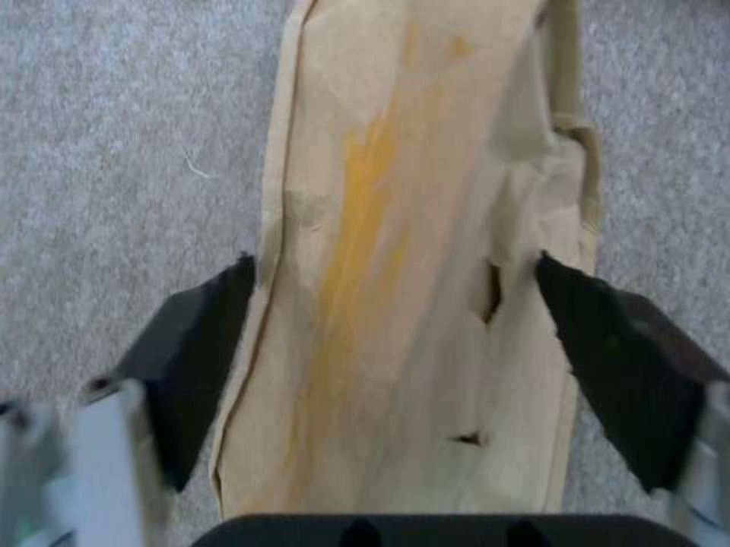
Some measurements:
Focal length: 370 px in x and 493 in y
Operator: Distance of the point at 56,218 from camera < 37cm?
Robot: yes
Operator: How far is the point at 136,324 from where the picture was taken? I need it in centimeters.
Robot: 19.4cm
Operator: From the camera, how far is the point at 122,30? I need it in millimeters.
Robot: 211mm
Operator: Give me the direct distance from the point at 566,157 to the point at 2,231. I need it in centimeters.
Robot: 31.9cm
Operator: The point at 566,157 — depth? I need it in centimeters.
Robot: 14.4cm
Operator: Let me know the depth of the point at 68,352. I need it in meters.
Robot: 0.212m
